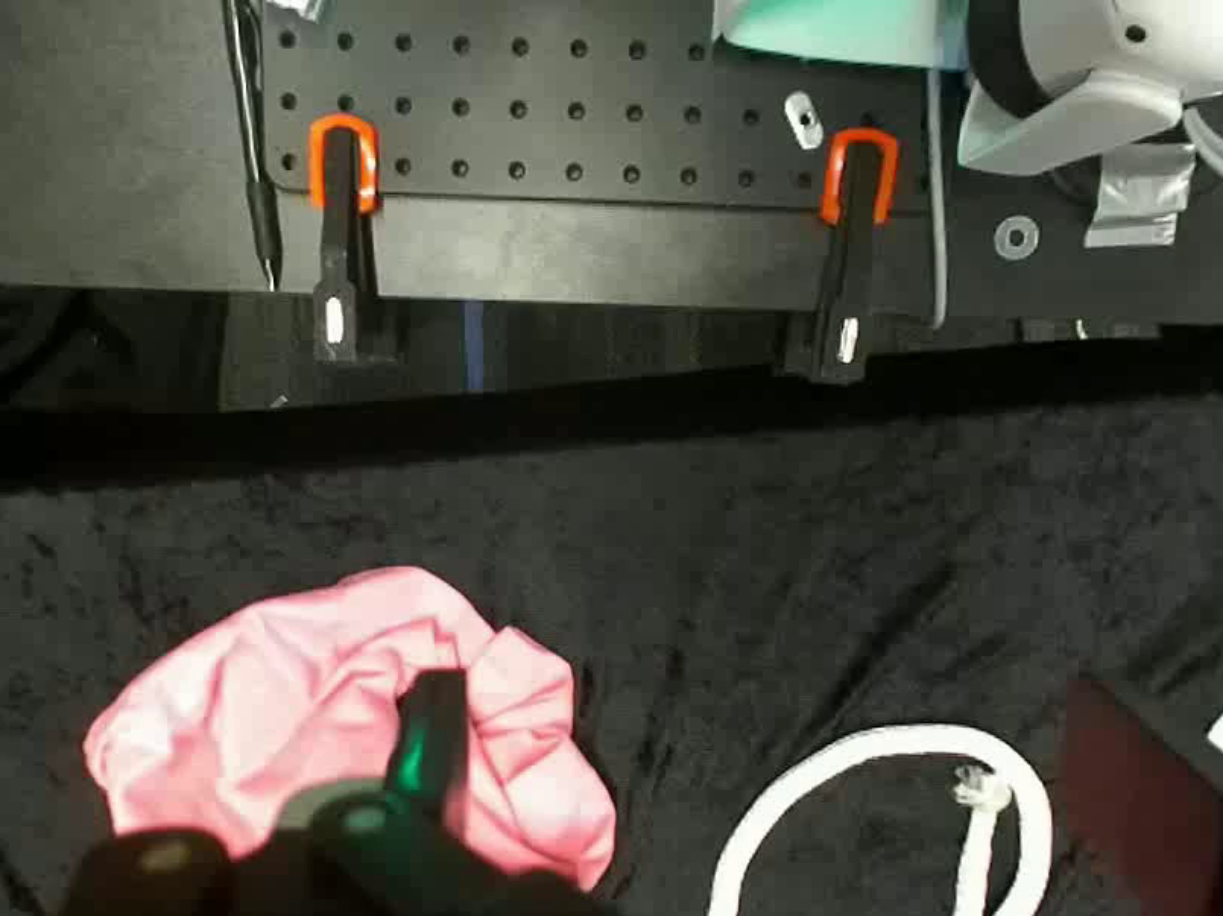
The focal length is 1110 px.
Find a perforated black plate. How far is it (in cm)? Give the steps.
Position in the image: (579, 101)
Opposite edges: (266, 91), (923, 109)
Size in the image = sqrt((923 - 266)^2 + (109 - 91)^2) = 657 px
Real size: about 28.7 cm
Distance from the camera = focal length * real size / size in the image = 1110 * 28.7 / 657 = 48.5 cm
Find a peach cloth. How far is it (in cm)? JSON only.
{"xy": [255, 719], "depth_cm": 54.0}
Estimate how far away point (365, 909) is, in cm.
10.4
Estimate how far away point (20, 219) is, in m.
0.514
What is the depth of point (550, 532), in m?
0.540
